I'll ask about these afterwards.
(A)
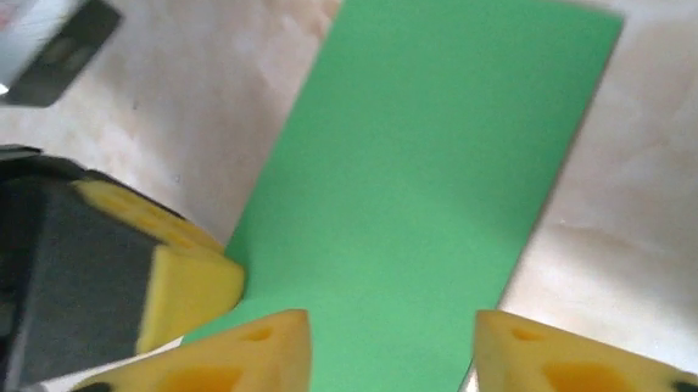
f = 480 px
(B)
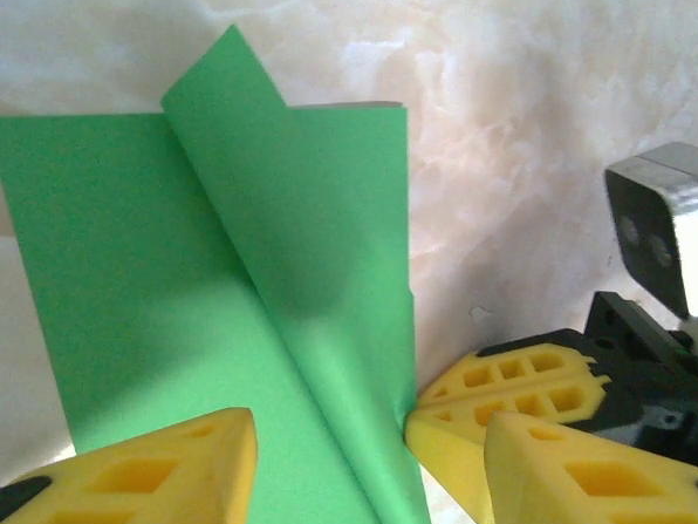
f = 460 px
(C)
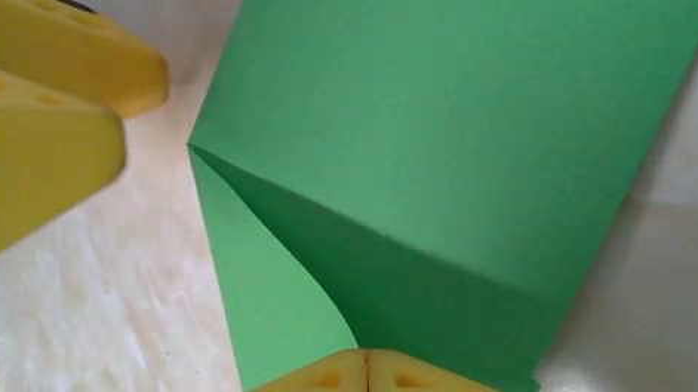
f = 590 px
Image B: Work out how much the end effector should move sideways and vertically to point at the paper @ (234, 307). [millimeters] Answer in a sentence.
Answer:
The alignment correction needed for the paper @ (234, 307) in the gripper frame is 33mm left and 13mm up.
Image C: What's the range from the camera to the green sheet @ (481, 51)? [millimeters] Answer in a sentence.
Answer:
The green sheet @ (481, 51) appears at a camera distance of 118mm.
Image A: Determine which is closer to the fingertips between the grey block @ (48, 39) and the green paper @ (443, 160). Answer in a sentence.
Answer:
For the grey block @ (48, 39) versus the green paper @ (443, 160), the item nearer the tool tip is the green paper.
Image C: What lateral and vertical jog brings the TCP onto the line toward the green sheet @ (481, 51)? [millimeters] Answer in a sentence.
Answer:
To point right at the green sheet @ (481, 51), I need to shift 24mm right and 41mm up.
